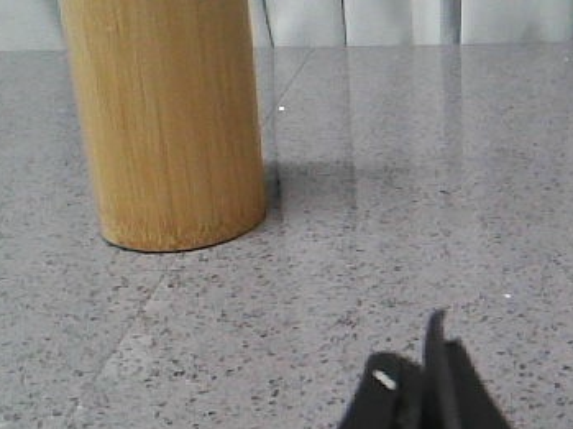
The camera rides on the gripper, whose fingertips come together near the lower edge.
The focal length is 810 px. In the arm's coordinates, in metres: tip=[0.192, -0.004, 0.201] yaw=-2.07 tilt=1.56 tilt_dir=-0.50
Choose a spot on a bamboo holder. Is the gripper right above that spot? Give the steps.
Bamboo holder: at (165, 94)
Going straight down, the gripper lands: below the picture
Offset right in the picture ≈ -0.108 m
Offset up in the picture ≈ 0.238 m
Picture right, in the arm's axes = (cos(yaw), sin(yaw)) = (cos(-2.07), sin(-2.07)) = (-0.479, -0.878)
Picture up, in the arm's axes = (-sin(yaw), cos(yaw)) = (0.878, -0.479)
Move = offset right × picture right + offset up × picture up = -0.108 × (-0.479, -0.878) + 0.238 × (0.878, -0.479) = (0.261, -0.019) m
Target = tip + move = (0.192, -0.004) + (0.261, -0.019) = (0.453, -0.023) m
Length of the move = √(0.261² + (-0.019)²) = 0.262 m
Lined up (within 0.02 m)? 0.262 ≥ 0.02, so no
